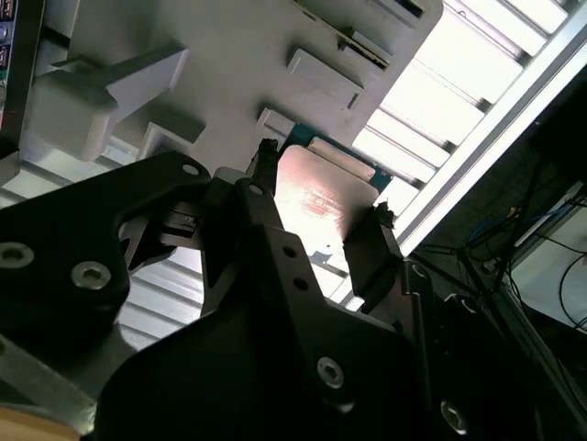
> Compare pixel [307, 265] with pixel [292, 139]: which one is closer to the camera?
pixel [307, 265]
> Estimate how far pixel [126, 193] lies from pixel [537, 422] in the physical scene.
approximately 0.104 m
> Pick the farther one: pixel [185, 48] or pixel [126, 193].
pixel [185, 48]
> What's the length of the vector from pixel [292, 139] to pixel [185, 48]?
approximately 0.174 m
> Pixel [341, 333] — depth?
approximately 0.071 m
> Is pixel [191, 353] more than 0.1 m from where the picture was taken? Answer yes or no.
no
> what depth is pixel [537, 422] at
approximately 0.076 m
> Using depth, how far is pixel [191, 353] from pixel [307, 265]?
approximately 0.033 m
